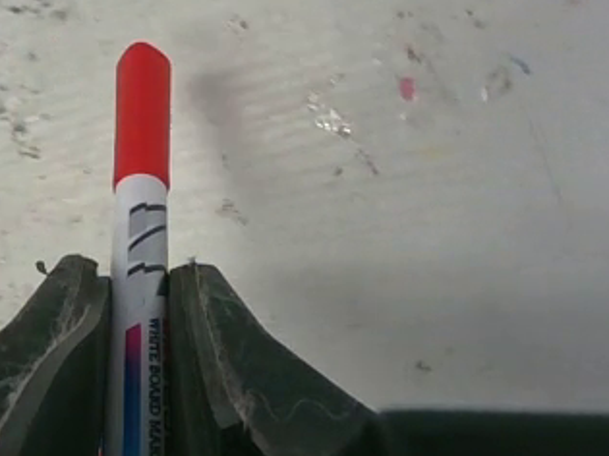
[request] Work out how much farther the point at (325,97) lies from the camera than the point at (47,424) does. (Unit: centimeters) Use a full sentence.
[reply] The depth of the point at (325,97) minus the depth of the point at (47,424) comes out to 13.5 cm.
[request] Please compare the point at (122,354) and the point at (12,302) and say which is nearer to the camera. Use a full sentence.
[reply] In the comparison between the point at (122,354) and the point at (12,302), the closer to the camera is the point at (122,354).
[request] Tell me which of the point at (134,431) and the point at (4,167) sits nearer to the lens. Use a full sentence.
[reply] Of the point at (4,167) and the point at (134,431), the one nearer the lens is the point at (134,431).
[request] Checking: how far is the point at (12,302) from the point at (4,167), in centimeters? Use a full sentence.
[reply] Measured in 3D, the distance from the point at (12,302) to the point at (4,167) is 3.7 cm.
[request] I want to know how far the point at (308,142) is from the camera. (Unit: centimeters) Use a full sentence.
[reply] Along the camera's viewing axis, the point at (308,142) is 21.1 cm out.
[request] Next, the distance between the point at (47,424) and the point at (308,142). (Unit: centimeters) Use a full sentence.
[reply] The actual distance between the point at (47,424) and the point at (308,142) is close to 14.3 cm.
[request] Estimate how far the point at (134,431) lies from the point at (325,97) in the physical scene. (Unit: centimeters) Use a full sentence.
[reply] The point at (134,431) lies at a distance from the point at (325,97) of about 11.7 cm.
